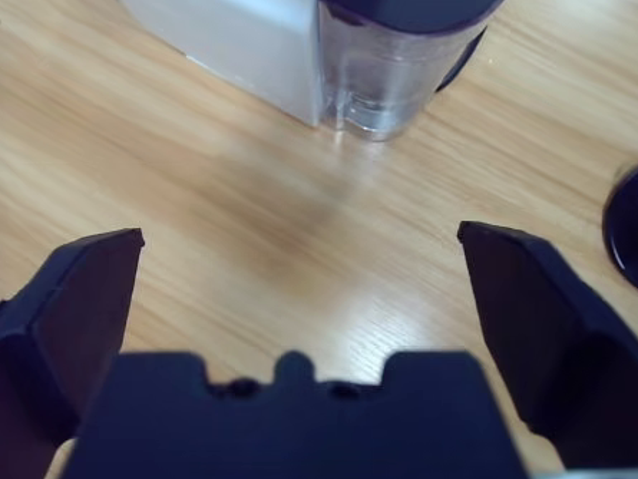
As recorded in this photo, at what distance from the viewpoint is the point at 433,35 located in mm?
182

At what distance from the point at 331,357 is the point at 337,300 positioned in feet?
0.152

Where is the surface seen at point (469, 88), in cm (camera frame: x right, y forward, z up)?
(12.0, 35.1, 12.0)

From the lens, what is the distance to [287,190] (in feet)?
1.148

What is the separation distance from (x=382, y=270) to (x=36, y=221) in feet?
0.970

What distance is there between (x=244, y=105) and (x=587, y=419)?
33.0cm

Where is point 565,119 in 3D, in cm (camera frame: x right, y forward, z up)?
(19.3, 34.8, 9.4)

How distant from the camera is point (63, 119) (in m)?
0.356

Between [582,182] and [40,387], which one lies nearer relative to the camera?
[40,387]

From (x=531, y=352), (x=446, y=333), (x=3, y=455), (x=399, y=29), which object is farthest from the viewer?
(x=446, y=333)

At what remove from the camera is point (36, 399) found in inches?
2.92

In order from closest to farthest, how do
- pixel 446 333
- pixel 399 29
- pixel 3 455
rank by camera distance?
pixel 3 455 → pixel 399 29 → pixel 446 333

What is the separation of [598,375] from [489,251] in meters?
0.039

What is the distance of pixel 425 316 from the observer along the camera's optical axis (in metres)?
0.343

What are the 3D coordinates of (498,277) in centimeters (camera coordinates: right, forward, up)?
(4.3, 10.5, -0.9)

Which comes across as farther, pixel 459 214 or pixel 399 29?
pixel 459 214

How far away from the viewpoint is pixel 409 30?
0.596 ft

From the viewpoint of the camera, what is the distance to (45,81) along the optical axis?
35.8 cm

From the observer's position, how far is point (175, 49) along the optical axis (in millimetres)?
358

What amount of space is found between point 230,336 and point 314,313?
2.85 inches

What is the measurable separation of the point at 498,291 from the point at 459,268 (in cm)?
24.9

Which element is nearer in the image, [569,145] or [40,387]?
[40,387]

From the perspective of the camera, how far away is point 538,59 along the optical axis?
35.1cm
